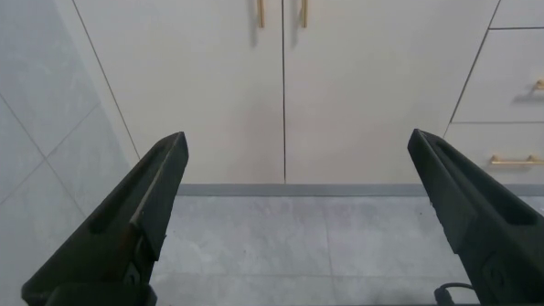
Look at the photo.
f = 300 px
The surface at (88, 45) sits 25.8 inches from the camera.
Of the two, the surface at (27, 99) and the surface at (186, 52), the one nearest the camera is the surface at (27, 99).
Taking the surface at (6, 110) as the reference, the surface at (277, 277) is farther away by 12.4 inches.
